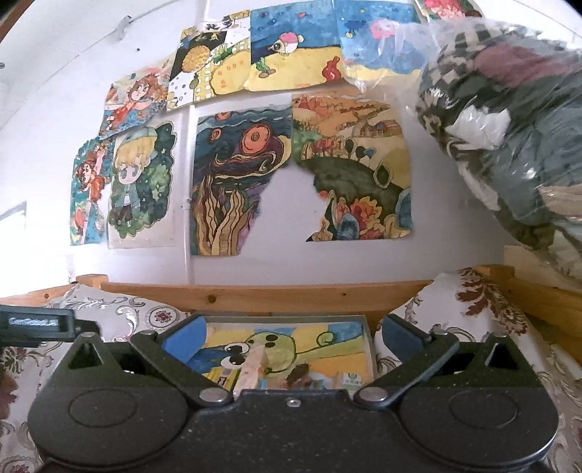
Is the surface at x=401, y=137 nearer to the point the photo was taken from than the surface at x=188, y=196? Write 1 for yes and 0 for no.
1
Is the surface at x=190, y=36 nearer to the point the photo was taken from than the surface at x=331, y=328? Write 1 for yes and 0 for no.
0
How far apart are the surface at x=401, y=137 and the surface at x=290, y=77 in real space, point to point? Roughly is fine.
Around 31cm.
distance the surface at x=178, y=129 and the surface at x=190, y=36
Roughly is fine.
Around 36cm.
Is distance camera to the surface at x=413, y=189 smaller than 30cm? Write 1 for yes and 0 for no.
0
